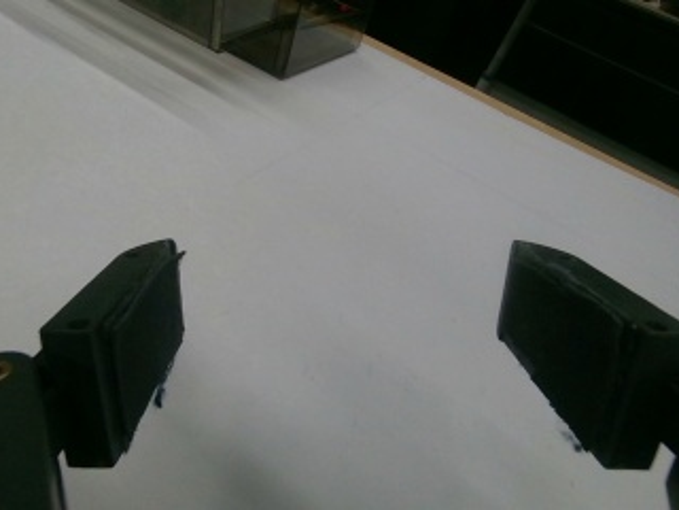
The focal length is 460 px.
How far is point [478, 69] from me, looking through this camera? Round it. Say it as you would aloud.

One hundred sixty-one centimetres

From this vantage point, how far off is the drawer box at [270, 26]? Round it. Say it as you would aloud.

Twenty-nine centimetres

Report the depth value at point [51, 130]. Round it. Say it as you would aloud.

Twenty-one centimetres

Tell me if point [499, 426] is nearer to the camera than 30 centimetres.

Yes

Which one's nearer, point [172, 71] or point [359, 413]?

Point [359, 413]

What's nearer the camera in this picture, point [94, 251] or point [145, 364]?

Point [145, 364]

